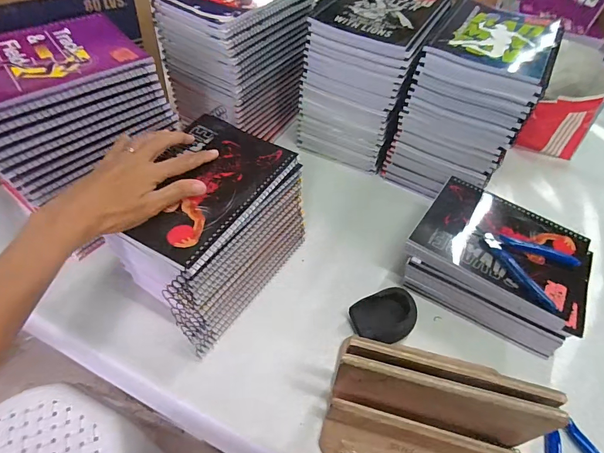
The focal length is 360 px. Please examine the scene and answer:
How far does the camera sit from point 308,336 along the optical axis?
1.515ft

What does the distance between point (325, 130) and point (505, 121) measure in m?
0.28

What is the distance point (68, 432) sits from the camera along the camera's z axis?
0.60 metres

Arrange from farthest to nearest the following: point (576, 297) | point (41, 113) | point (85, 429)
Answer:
point (85, 429) > point (576, 297) > point (41, 113)

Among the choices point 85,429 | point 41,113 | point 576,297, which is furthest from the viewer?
point 85,429

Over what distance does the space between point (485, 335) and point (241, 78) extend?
0.49 m

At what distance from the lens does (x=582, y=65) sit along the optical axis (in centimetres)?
67.4

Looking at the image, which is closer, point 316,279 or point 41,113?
point 41,113

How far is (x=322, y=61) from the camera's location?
542mm

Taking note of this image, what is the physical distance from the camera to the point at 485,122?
486 mm

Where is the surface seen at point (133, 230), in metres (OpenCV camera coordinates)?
(-0.166, 0.004, 0.370)

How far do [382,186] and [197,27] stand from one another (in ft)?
1.19

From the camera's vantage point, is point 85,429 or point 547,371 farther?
point 85,429

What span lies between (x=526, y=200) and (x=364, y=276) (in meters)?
0.34

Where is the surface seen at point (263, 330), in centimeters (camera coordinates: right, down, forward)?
(-4.8, 13.2, 46.2)

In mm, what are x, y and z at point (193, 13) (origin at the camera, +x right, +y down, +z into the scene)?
(-144, -284, 502)

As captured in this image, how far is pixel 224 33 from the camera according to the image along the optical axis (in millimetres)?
483

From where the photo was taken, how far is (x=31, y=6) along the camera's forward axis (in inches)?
17.39

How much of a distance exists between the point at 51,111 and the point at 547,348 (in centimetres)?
61.8

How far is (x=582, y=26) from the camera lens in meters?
0.81

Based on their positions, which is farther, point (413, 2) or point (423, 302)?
point (413, 2)

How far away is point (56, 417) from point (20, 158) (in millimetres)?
455

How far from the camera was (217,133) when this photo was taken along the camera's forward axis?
46.6 centimetres
